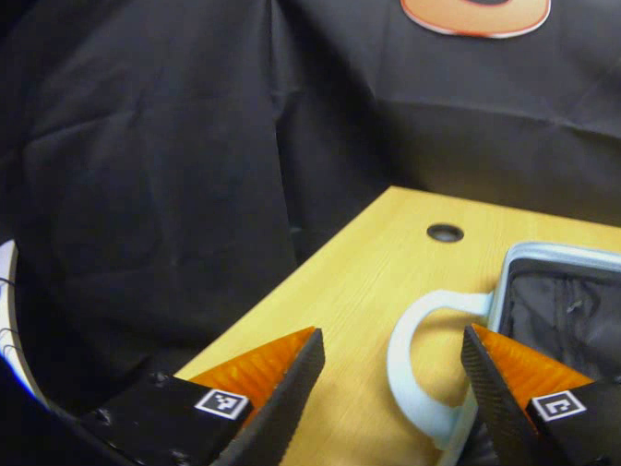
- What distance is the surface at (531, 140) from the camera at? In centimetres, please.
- 32.8 cm
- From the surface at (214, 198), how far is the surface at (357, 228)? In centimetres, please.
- 31.2 cm
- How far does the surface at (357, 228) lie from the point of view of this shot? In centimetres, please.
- 37.6 cm
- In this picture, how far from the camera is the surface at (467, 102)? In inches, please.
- 14.2 in
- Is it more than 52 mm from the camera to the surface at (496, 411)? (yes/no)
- Yes
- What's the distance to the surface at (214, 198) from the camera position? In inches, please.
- 21.6 in
